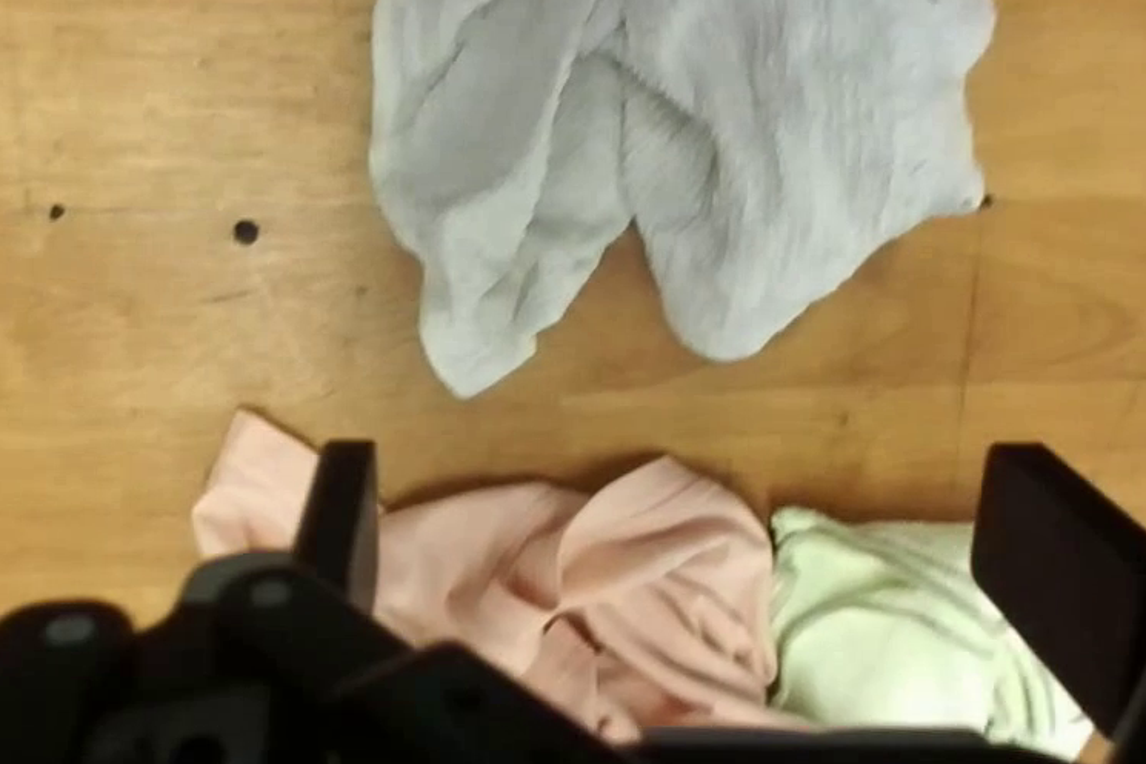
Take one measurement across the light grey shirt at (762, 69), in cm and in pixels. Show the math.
Actual size ≈ 22.1 cm
Endpoints: (370, 173), (996, 8)
Size in pixels = √((996 - 370)² + (173 - 8)²) = 647 px
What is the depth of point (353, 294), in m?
0.43
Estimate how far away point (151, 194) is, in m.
0.42
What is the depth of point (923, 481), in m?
0.47
